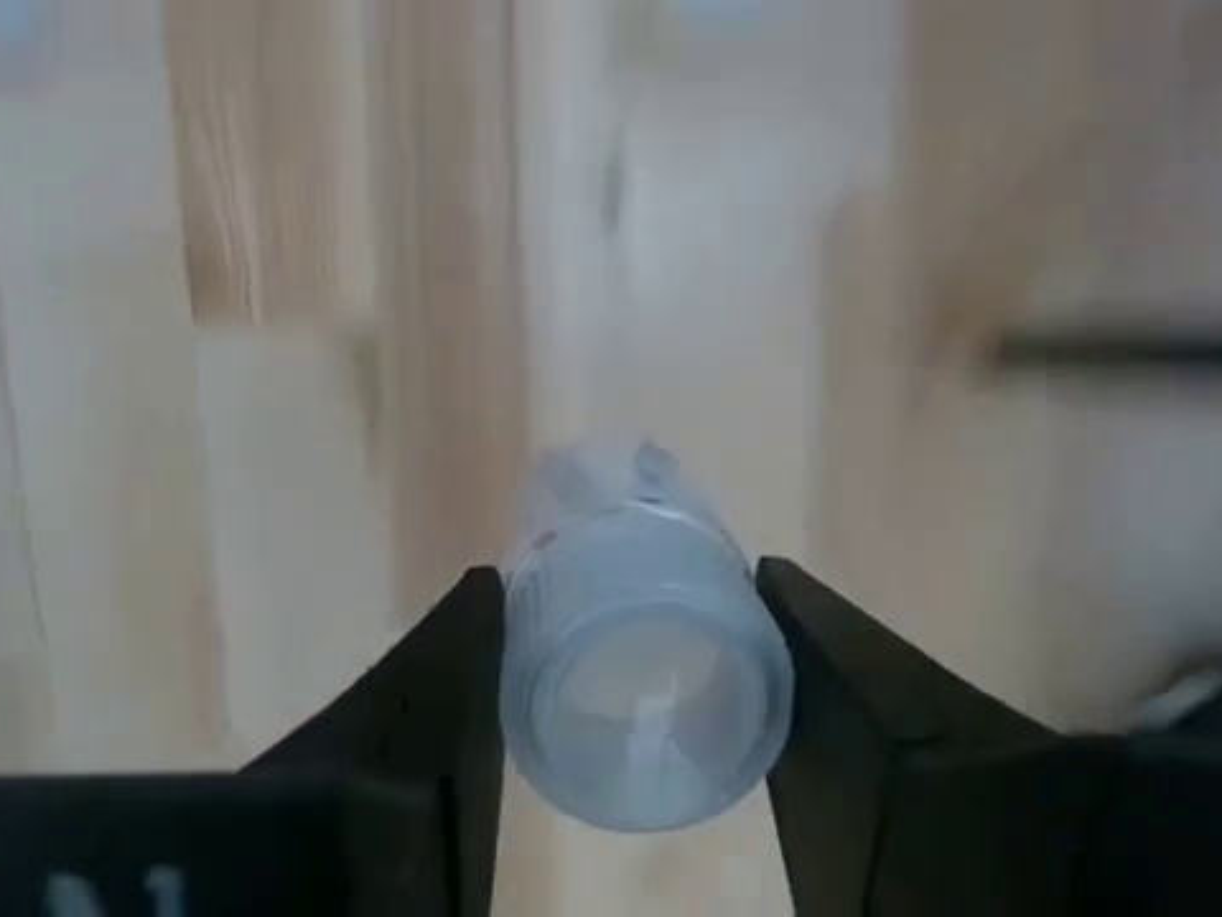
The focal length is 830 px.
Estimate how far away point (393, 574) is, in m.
0.219
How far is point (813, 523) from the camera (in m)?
0.228
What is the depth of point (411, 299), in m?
0.210
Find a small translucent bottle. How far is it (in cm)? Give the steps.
Location: (650, 666)
Edges: (507, 636), (780, 636)
Size in pixels = 780 − 507 = 273 px
Actual size ≈ 2.8 cm
Distance from the camera = focal length × actual size ÷ size in pixels = 830 × 2.8 ÷ 273 = 8.5 cm
